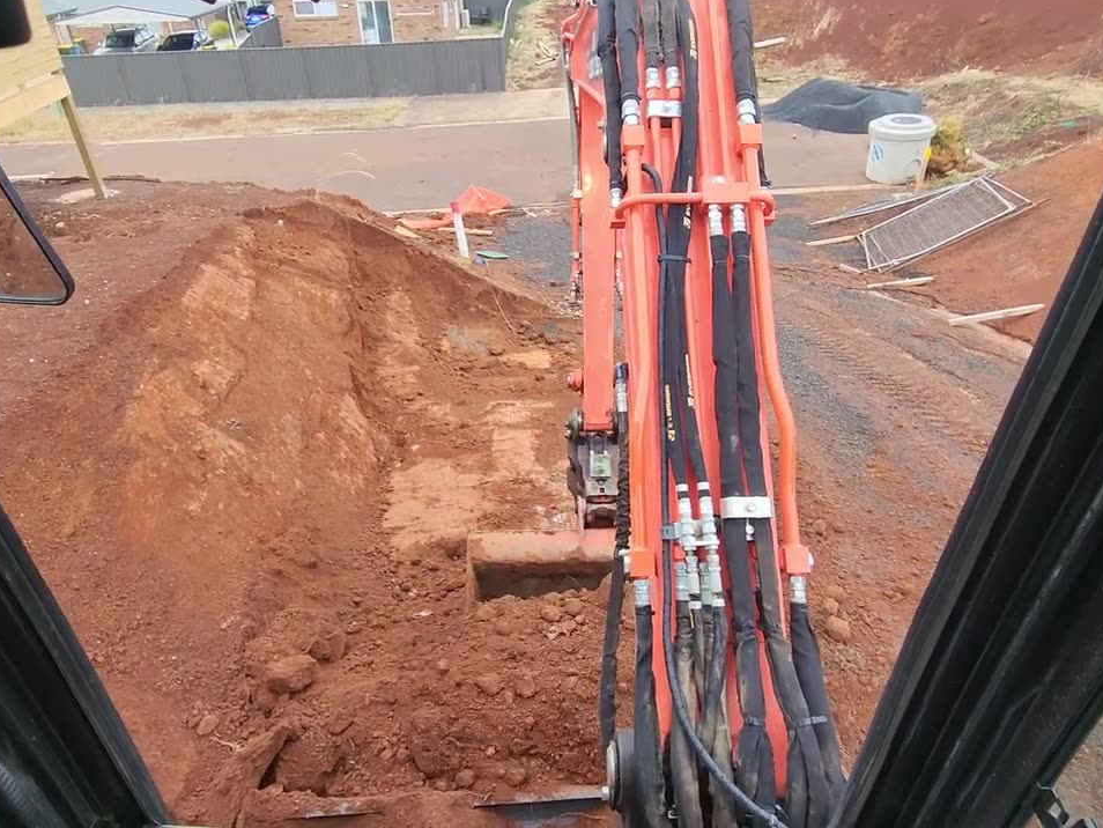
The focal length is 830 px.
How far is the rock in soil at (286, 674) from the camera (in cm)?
394.7
